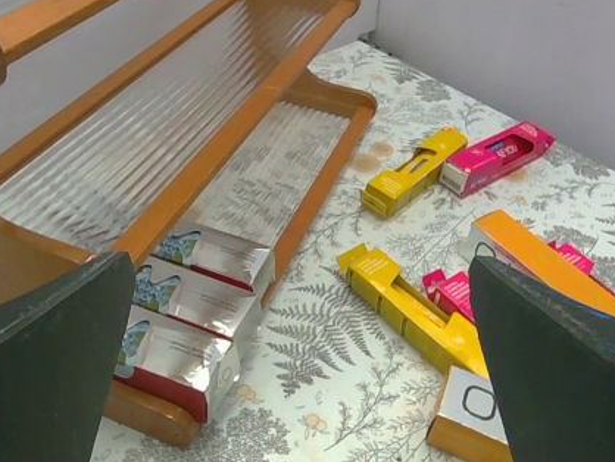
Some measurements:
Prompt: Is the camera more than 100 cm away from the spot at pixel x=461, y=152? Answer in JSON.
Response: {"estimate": false}

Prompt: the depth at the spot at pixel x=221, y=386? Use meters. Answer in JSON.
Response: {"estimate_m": 0.416}

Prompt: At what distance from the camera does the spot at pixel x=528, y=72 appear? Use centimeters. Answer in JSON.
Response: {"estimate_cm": 79.6}

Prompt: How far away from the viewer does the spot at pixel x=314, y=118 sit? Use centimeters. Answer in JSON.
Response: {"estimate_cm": 75.6}

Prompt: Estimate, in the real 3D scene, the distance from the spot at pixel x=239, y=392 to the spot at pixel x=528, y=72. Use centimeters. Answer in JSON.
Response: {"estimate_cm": 60.4}

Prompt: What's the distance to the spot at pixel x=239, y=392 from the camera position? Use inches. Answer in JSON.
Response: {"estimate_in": 18.2}

